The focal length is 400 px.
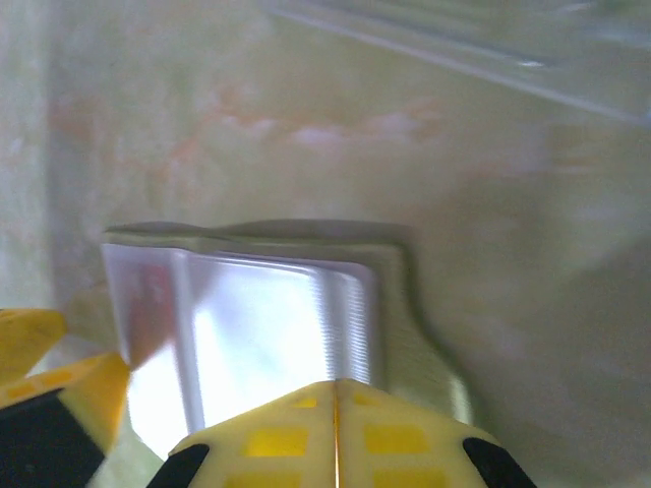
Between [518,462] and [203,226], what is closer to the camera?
[518,462]

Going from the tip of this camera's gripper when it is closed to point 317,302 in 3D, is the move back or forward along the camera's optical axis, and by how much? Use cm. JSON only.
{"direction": "forward", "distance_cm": 1.8}

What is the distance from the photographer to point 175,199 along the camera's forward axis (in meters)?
0.15

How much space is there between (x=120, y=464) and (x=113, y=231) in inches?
5.78

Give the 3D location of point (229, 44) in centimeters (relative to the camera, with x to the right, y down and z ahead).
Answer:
(-3.0, -6.1, 12.0)

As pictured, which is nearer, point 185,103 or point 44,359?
point 185,103

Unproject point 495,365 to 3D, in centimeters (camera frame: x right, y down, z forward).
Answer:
(3.8, 2.7, 8.9)

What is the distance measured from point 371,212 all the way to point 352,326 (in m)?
0.03

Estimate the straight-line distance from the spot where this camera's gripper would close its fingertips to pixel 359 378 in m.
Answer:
0.02

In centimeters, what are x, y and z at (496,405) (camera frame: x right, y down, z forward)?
(3.9, 3.7, 9.1)

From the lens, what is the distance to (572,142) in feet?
0.24

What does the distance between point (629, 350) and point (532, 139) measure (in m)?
0.04

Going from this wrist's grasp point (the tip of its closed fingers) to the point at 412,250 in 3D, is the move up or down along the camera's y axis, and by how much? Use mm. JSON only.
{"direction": "up", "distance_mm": 35}

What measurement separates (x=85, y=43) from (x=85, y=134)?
40mm

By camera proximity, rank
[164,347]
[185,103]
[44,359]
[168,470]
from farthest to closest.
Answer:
[44,359], [164,347], [185,103], [168,470]

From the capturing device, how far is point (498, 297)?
0.09 metres

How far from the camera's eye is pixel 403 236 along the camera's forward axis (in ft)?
0.32

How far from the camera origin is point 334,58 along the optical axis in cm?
10.0

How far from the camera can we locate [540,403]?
0.09m

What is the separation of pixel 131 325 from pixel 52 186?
0.328ft

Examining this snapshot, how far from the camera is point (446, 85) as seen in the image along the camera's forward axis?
85 millimetres

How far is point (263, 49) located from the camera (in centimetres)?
11.3

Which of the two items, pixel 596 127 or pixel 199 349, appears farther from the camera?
pixel 199 349

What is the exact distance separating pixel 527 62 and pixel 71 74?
0.643 feet

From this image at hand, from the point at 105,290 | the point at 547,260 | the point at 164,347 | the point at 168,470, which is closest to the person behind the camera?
the point at 168,470

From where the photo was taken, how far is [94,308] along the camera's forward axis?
215mm

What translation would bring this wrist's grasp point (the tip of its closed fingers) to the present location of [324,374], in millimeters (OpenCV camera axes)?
(-3, 1, 22)
